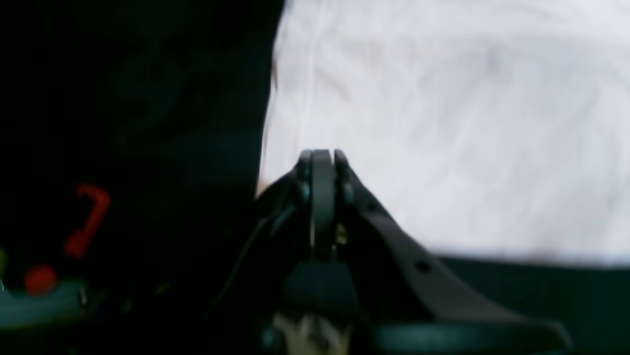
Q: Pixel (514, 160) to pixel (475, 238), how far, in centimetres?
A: roughly 4.4 centimetres
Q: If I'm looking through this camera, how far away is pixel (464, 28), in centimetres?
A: Estimated at 15.0 centimetres.
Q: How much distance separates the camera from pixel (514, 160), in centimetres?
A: That's 13.5 centimetres.
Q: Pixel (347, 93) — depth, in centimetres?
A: Looks like 16.9 centimetres.
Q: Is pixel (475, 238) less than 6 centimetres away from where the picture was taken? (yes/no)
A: no
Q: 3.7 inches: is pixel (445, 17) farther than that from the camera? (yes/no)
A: yes
